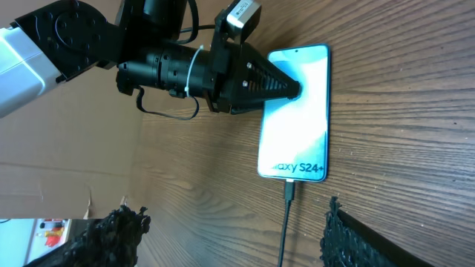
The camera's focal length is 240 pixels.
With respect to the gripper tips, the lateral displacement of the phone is 71 millimetres to the right.
